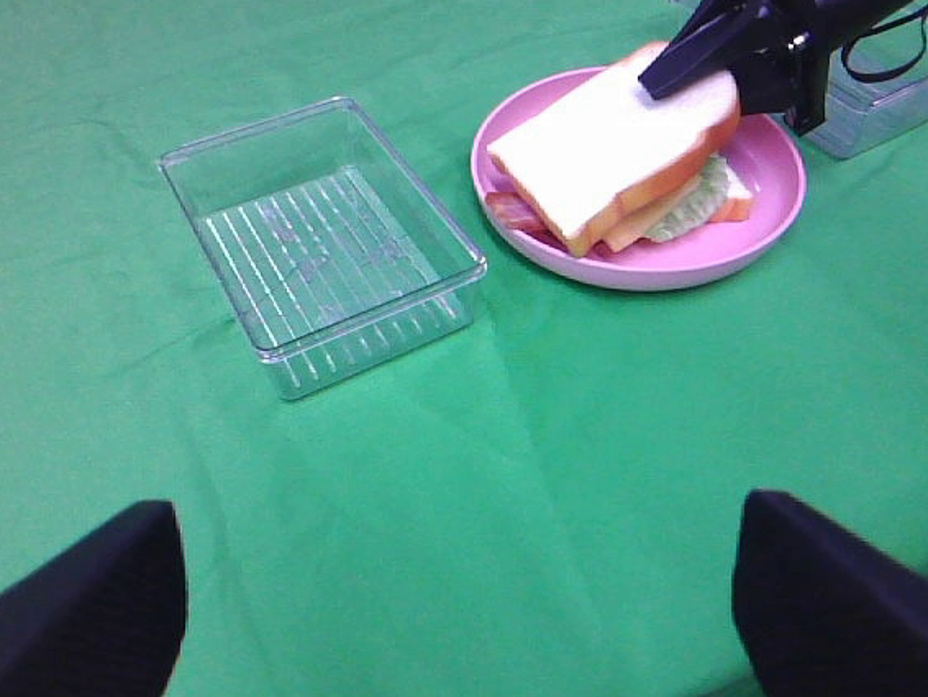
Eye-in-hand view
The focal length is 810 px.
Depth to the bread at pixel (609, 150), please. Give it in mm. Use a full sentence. Looking through the camera, the bread at pixel (609, 150) is about 471 mm away.
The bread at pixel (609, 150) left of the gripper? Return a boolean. false
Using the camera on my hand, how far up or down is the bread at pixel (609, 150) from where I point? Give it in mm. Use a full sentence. In tool coordinates, the vertical delta from the gripper's pointing axis to the bread at pixel (609, 150) is 8 mm up.
